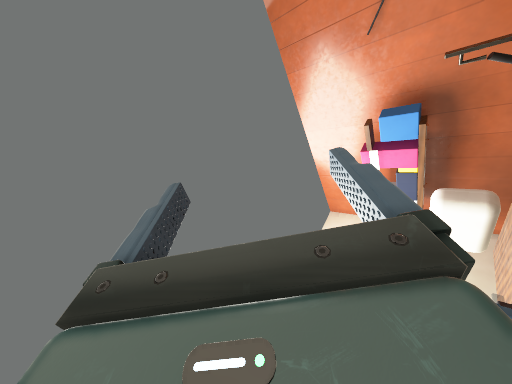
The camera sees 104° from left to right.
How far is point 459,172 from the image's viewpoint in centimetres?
181.6

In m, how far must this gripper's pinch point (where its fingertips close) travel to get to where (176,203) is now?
0.059

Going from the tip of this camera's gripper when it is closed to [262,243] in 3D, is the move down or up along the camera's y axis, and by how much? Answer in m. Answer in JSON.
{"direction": "down", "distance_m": 0.028}

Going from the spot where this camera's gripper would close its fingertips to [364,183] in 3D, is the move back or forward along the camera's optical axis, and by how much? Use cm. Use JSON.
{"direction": "back", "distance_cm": 5.2}

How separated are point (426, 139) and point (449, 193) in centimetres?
46.0

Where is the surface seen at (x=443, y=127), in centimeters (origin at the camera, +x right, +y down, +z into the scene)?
(153.8, -52.9, 165.3)

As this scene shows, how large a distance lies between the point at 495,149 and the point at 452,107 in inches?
19.10

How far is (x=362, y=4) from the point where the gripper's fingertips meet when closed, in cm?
197.1

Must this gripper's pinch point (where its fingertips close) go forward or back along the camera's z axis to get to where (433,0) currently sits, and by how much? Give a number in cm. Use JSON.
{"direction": "forward", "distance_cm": 109.2}

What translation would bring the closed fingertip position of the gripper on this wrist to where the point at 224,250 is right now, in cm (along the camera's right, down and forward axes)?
(-0.9, 3.0, -8.5)

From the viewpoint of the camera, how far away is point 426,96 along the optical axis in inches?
62.05

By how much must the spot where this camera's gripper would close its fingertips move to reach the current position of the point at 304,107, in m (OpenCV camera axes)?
(0.527, -0.905, 2.033)

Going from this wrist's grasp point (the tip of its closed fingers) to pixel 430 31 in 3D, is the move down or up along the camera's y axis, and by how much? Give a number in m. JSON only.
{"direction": "up", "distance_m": 1.054}

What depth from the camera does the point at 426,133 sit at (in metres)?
1.586

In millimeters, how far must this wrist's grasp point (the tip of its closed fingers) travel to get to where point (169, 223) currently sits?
67

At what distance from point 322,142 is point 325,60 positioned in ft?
2.765

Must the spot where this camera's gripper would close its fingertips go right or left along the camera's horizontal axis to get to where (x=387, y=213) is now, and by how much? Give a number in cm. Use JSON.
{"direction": "right", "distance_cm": 5.4}

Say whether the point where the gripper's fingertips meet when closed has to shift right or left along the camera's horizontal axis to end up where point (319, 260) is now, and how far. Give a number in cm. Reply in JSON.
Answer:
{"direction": "right", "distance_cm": 1.9}

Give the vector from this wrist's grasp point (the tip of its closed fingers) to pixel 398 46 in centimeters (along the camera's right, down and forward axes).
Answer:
(103.9, -104.9, 131.5)

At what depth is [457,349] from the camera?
0.035 metres
